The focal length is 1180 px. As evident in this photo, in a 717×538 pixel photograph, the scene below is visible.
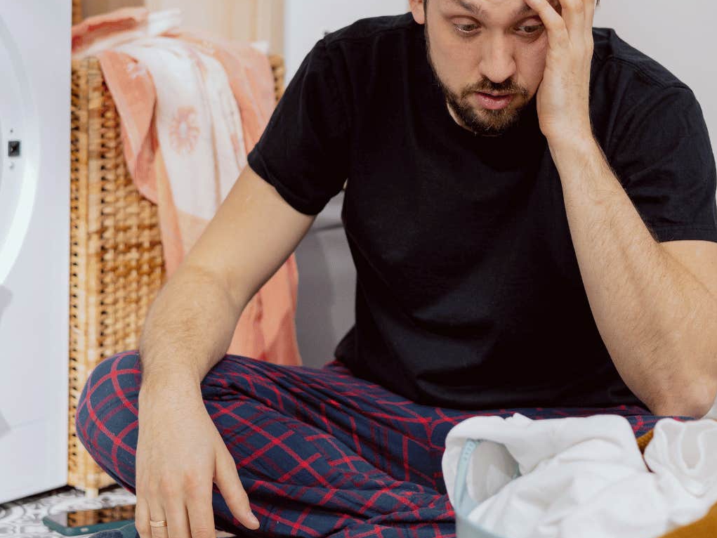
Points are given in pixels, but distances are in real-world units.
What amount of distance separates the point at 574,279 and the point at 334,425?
330mm

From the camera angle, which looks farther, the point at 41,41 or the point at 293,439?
the point at 41,41

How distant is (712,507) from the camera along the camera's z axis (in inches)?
26.6

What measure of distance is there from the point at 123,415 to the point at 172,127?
617 millimetres

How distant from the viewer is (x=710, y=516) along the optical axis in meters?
0.66

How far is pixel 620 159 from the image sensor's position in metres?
1.29

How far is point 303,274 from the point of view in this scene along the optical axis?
6.60 feet

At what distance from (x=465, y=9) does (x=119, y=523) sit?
2.81 ft

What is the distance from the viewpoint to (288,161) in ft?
4.68

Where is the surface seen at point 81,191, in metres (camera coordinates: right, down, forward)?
(-0.41, -0.11, 1.75)

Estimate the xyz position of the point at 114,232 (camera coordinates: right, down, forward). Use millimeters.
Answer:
(-365, -55, 1775)

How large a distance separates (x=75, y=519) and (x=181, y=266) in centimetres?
50

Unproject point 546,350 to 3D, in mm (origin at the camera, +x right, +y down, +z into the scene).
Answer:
(218, 94, 1376)

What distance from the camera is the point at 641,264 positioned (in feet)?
3.75

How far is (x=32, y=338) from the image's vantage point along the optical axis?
1.72m

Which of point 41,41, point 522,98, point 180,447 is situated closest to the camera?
point 180,447

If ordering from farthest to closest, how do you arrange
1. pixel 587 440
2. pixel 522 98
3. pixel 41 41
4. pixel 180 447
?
pixel 41 41, pixel 522 98, pixel 180 447, pixel 587 440

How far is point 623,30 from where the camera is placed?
11.1 feet

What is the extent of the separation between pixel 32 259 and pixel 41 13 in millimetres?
349

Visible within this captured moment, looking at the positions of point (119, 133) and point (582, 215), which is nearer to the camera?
point (582, 215)

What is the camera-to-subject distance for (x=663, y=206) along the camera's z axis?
1.23m

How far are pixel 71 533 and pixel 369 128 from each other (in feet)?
2.28

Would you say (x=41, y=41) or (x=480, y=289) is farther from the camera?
(x=41, y=41)
